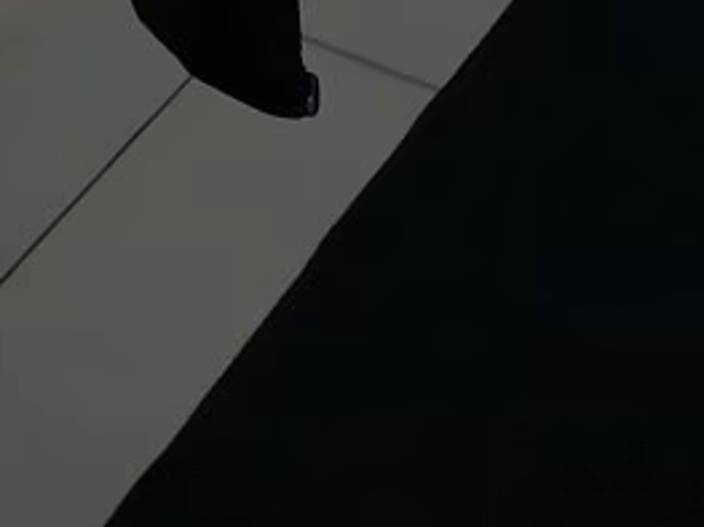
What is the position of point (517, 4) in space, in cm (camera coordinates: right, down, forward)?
(11.6, -18.2, 72.4)

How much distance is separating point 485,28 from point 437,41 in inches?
1.37

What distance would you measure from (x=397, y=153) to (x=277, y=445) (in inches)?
7.94

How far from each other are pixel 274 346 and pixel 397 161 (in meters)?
0.142

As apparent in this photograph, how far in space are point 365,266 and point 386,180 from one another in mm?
63

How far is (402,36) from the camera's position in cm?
73.7

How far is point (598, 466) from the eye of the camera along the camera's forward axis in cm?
52.6

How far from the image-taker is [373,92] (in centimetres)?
71.4

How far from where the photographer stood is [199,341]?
0.640 metres

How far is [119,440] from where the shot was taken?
2.027 ft

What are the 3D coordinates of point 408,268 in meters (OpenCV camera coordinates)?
(0.034, 0.003, 0.624)

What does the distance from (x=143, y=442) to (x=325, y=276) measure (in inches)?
5.35

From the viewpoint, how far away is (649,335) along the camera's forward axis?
1.823 ft

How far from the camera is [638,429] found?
53.0 centimetres

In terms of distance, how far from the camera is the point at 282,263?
654mm

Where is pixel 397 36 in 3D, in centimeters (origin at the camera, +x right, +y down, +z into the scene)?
(3.3, -15.9, 73.8)

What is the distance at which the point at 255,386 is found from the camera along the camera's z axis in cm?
60.9

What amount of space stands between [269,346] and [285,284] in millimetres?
42
